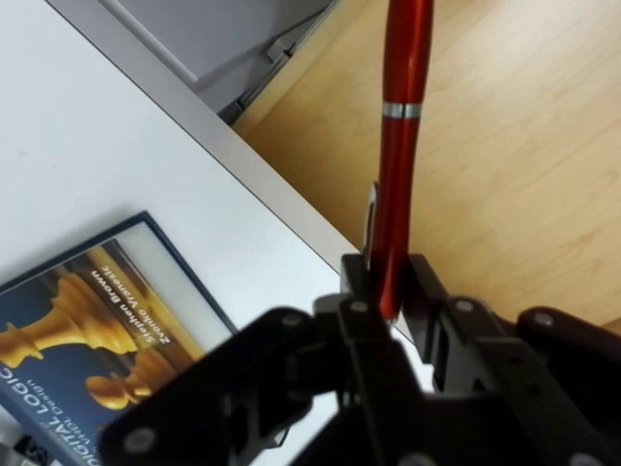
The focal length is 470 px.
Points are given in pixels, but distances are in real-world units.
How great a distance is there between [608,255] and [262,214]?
308 mm

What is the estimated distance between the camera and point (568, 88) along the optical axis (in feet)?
1.169

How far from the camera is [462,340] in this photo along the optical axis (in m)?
0.114

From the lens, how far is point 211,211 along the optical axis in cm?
29.9

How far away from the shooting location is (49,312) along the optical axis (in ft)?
1.066

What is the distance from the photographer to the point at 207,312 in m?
0.331

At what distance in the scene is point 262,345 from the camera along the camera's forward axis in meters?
0.109

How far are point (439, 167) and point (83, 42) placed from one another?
0.285 meters

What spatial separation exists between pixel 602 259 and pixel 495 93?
0.572 feet

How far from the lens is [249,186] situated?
11.36 inches

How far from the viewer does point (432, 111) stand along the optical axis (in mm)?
388

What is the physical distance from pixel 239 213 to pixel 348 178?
0.543 feet

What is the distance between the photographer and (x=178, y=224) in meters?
0.311

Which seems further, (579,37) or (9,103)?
(579,37)

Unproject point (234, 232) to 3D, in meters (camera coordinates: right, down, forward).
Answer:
(-0.049, -0.001, 0.303)

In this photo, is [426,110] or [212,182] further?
[426,110]

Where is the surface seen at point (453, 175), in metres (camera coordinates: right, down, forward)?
(0.122, -0.049, 0.411)

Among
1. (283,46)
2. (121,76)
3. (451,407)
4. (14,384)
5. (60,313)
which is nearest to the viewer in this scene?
(451,407)

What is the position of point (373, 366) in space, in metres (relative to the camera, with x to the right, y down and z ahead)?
(0.013, 0.027, 0.095)

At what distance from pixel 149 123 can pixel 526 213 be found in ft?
1.031

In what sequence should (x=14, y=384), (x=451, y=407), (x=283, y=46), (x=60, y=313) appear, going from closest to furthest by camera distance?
(x=451, y=407)
(x=60, y=313)
(x=14, y=384)
(x=283, y=46)

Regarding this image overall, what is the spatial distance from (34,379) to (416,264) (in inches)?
13.73

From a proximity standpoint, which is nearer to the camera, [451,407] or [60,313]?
[451,407]
